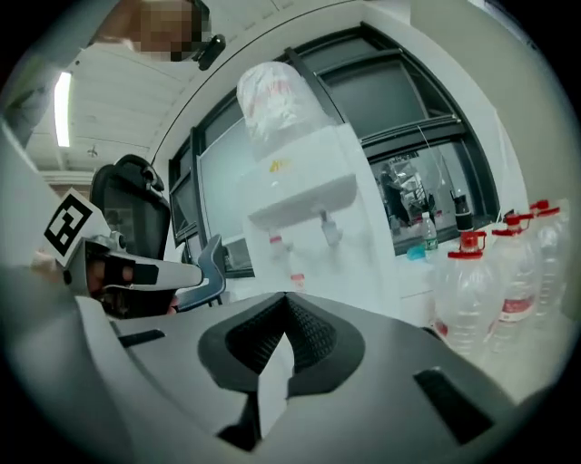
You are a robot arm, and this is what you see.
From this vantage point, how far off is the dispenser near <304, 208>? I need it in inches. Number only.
10.6
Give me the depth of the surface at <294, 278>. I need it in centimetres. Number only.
30.8
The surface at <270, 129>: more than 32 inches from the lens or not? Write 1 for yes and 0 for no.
0
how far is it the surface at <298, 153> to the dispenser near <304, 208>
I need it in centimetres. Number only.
10.9
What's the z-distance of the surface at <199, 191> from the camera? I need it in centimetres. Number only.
159.2
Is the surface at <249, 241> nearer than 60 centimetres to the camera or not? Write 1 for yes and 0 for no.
1
